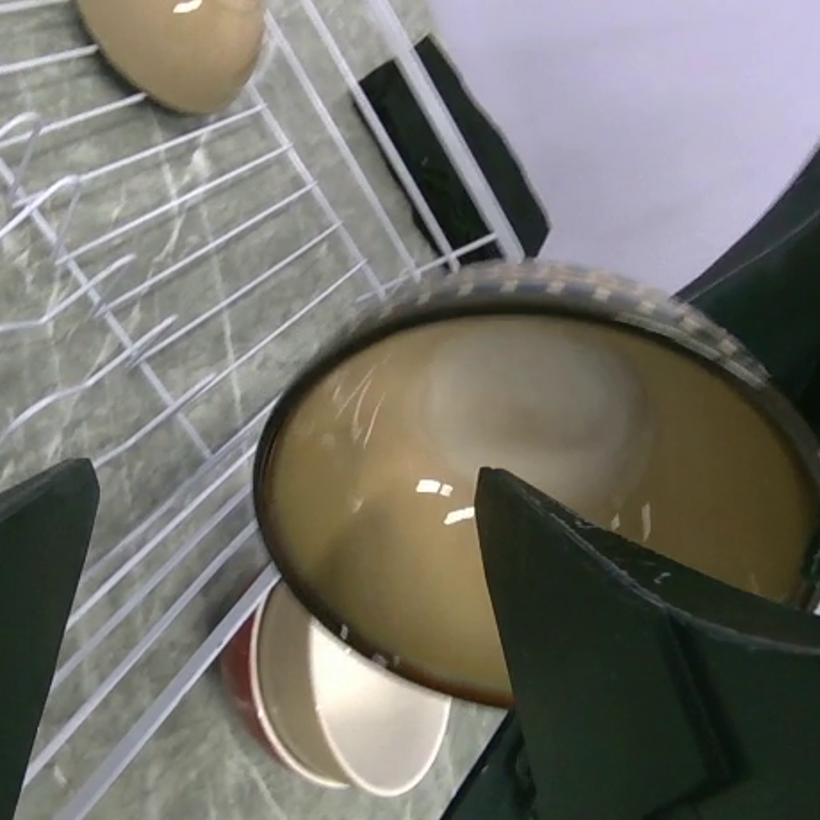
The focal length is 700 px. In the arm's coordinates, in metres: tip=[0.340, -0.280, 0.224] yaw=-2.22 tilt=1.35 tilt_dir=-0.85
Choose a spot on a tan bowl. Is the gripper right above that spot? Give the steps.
Tan bowl: pixel (177, 27)
Spot straight below the gripper: (283, 479)
Gap right in the picture: about 0.025 m, ignoring height (the point only appears left of the landing spot because of the viewpoint)
Gap up in the picture: about 0.276 m
Picture right, in the arm's axes = (cos(yaw), sin(yaw)) = (cos(-2.22), sin(-2.22)) = (-0.605, -0.797)
Picture up, in the arm's axes = (-sin(yaw), cos(yaw)) = (0.797, -0.605)
Move = gap right * picture right + gap up * picture up = 0.025 * (-0.605, -0.797) + 0.276 * (0.797, -0.605) = (0.205, -0.187) m
New position = tip + move = (0.340, -0.280) + (0.205, -0.187) = (0.545, -0.467) m
Length of the move = sqrt(0.205^2 + (-0.187)^2) = 0.277 m
Lined up (within 0.02 m)? 0.277 >= 0.02, so no
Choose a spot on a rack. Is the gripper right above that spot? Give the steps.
Rack: pixel (18, 268)
Spot straight below the gripper: (283, 479)
Gap right in the picture: about -0.012 m
Gap up in the picture: about 0.144 m
Picture right, in the arm's axes = (cos(yaw), sin(yaw)) = (cos(-2.22), sin(-2.22)) = (-0.605, -0.797)
Picture up, in the arm's axes = (-sin(yaw), cos(yaw)) = (0.797, -0.605)
Move = gap right * picture right + gap up * picture up = -0.012 * (-0.605, -0.797) + 0.144 * (0.797, -0.605) = (0.122, -0.078) m
New position = tip + move = (0.340, -0.280) + (0.122, -0.078) = (0.462, -0.358) m
Length of the move = sqrt(0.122^2 + (-0.078)^2) = 0.145 m
Lined up (within 0.02 m)? 0.145 >= 0.02, so no
